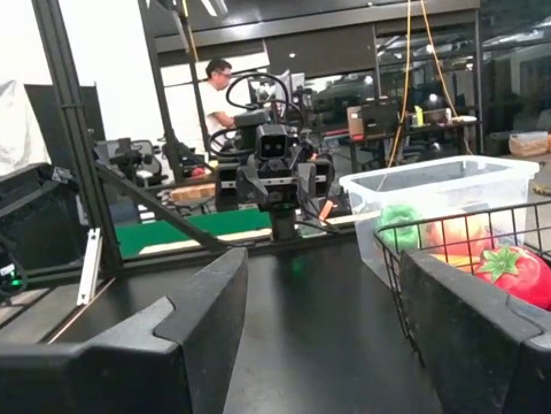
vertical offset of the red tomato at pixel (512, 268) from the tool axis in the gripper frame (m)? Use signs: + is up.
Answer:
-0.12
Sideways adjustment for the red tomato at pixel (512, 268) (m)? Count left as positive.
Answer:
-0.19
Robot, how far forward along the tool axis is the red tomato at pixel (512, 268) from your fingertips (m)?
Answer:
0.21
